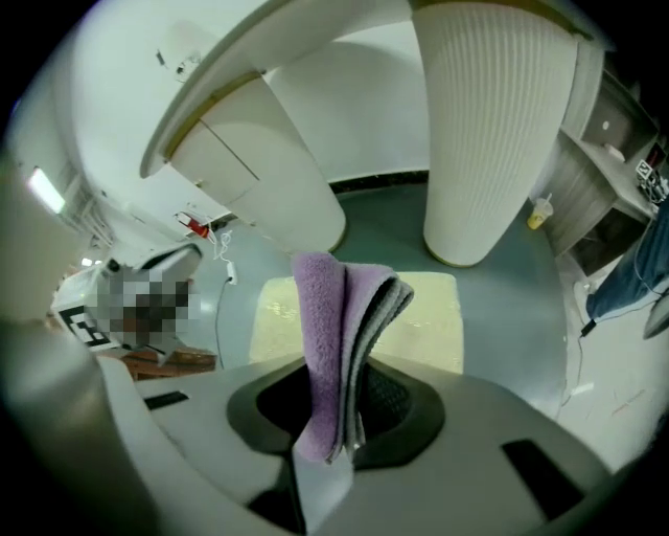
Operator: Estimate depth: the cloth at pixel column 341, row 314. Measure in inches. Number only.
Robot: 3.1
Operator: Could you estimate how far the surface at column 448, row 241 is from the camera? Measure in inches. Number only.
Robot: 18.1
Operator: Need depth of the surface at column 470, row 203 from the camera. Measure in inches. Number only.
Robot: 11.7
